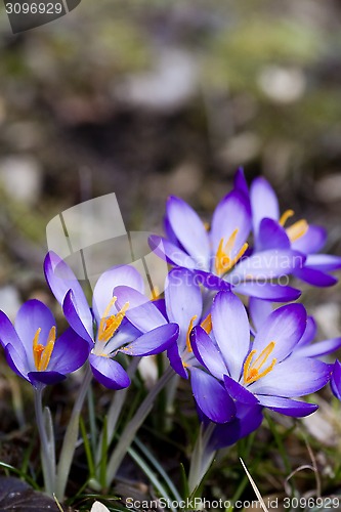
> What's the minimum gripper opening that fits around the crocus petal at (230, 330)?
0.5 in
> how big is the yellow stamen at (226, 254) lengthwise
0.7 in
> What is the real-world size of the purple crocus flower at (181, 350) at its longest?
2.0 in
